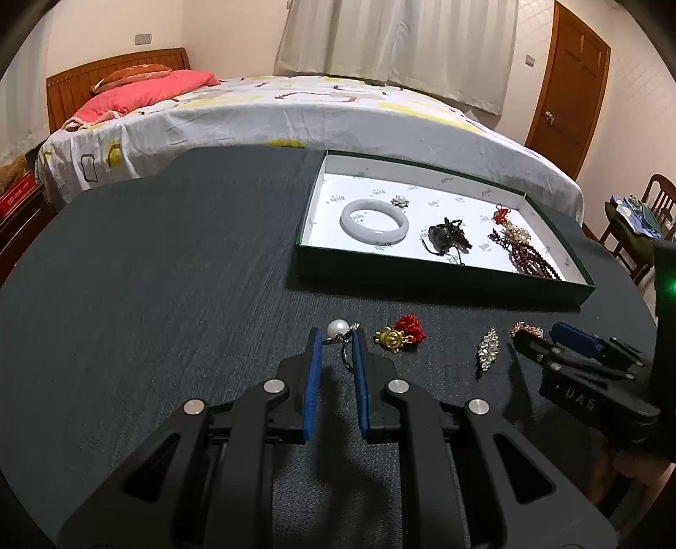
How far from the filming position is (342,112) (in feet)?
1.535

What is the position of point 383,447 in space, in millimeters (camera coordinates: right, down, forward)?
(25, 96, 118)

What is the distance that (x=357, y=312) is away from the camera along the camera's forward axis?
18.4 cm

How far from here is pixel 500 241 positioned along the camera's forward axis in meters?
0.271

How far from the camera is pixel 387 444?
120 millimetres

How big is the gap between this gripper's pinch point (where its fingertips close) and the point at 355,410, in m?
0.045

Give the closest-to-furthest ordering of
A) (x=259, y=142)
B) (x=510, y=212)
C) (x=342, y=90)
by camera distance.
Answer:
(x=510, y=212), (x=259, y=142), (x=342, y=90)

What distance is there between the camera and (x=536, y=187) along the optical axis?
49.0 cm

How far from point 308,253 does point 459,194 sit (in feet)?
0.922

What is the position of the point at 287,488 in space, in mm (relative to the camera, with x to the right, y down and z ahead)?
(-25, 110, 97)

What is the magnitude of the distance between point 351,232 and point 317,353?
6.24 inches

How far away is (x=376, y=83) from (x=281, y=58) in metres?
0.706

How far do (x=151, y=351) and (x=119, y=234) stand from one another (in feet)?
0.571

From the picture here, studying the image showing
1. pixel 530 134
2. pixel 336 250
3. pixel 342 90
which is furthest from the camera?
pixel 530 134

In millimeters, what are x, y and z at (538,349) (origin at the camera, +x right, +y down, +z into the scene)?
(138, 53, 134)

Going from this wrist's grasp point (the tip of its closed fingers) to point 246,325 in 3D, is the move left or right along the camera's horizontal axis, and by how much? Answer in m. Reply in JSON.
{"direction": "left", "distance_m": 0.061}

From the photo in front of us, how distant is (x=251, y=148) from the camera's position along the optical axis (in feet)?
1.527

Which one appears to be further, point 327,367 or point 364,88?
point 364,88

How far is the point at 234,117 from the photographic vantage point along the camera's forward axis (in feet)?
1.566

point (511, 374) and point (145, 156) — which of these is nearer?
point (511, 374)

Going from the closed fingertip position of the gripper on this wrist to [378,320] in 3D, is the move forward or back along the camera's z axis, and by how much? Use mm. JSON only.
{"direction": "forward", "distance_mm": 50}

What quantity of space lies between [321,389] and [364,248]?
13.2 cm

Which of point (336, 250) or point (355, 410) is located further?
point (336, 250)

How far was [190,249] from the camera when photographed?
0.692 ft

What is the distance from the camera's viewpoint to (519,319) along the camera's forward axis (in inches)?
7.52

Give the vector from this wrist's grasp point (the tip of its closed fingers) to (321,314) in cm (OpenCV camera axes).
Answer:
(-1.1, -0.6, 4.9)

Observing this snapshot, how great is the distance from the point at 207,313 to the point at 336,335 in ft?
0.337
